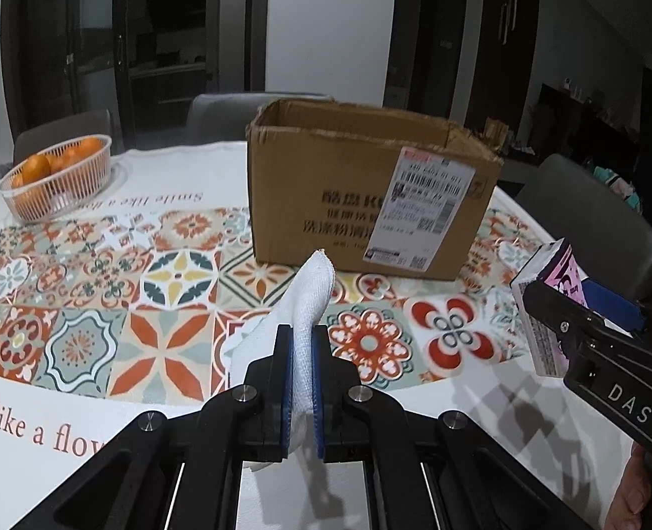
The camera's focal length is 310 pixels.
Which lies at the greater depth: the spot at (416, 58) or the spot at (143, 352)? Reply in plain English.
Answer: Comparing the spot at (143, 352) and the spot at (416, 58), the more distant object is the spot at (416, 58).
Is the spot at (412, 195) more remote from the camera than the spot at (118, 370)? Answer yes or no.
Answer: Yes.
Estimate the camera's range to the spot at (293, 259). Answer in mm. Reply in plain English.
Answer: The spot at (293, 259) sits 325 millimeters from the camera.
If I'm looking through this camera, how far away is the spot at (496, 425)? Answer in mm. Reply in plain English.
Answer: The camera sees the spot at (496, 425) at a depth of 206 millimeters.
What is the distance between the camera and the spot at (284, 105)? Answer in mm. Reply in plain English.
Answer: From the lens, the spot at (284, 105) is about 346 millimeters away.
how far away is the spot at (496, 425) from the spot at (293, 259)
Answer in mm. Reply in plain English.
Answer: A straight line from the spot at (293, 259) to the spot at (496, 425) would be 260 millimeters long.
